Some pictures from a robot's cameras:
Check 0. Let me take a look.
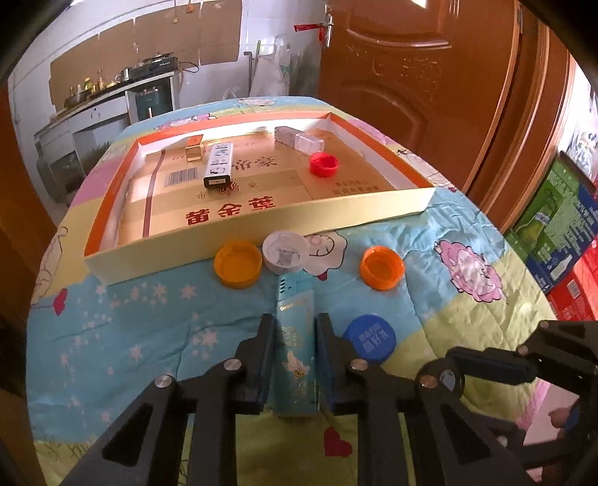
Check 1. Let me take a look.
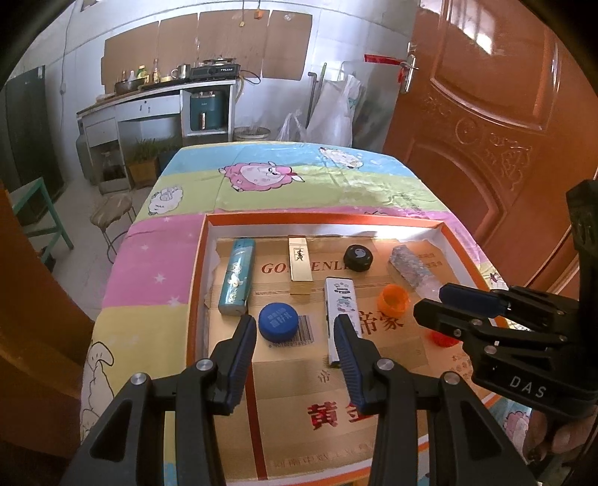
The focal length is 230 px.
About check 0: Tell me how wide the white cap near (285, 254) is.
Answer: About 31 mm
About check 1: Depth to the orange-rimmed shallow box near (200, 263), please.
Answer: About 179 mm
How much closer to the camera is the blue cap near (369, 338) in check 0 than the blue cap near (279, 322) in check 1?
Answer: 47 mm
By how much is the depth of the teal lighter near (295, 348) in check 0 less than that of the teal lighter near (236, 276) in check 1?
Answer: 78 mm
